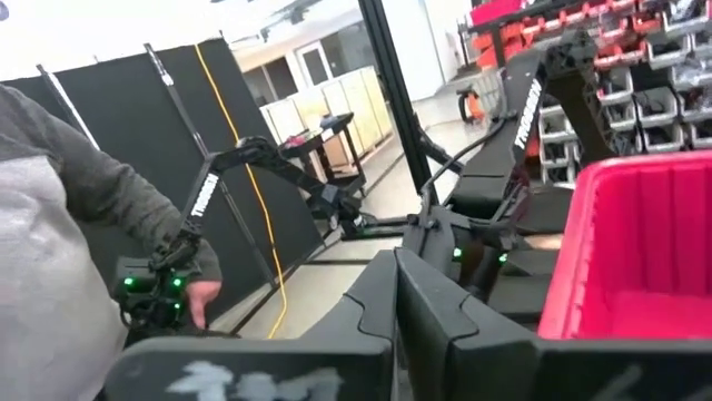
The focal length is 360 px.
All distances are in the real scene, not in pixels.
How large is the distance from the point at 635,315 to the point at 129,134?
2.473m

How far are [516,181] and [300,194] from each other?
2.811 metres

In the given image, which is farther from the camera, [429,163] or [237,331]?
[237,331]

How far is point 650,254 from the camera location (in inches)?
18.70

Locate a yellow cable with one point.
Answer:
(268,221)

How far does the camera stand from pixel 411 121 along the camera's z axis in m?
0.782

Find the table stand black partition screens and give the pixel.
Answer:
[243, 128]

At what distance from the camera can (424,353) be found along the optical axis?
0.074 meters

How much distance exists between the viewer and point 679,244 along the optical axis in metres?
0.456

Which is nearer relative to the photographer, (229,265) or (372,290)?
(372,290)

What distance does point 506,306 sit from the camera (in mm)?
554

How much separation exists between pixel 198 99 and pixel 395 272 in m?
2.724

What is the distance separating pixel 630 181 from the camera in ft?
1.472

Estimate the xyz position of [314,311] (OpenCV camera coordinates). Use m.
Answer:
(-0.289, 0.712, 2.394)

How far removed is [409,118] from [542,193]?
0.312m

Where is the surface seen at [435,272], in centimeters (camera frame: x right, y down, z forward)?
(1.9, 1.6, 8.6)

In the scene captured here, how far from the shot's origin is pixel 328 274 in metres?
2.784

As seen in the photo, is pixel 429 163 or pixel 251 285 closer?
pixel 429 163

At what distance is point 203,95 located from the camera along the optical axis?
248.6 centimetres
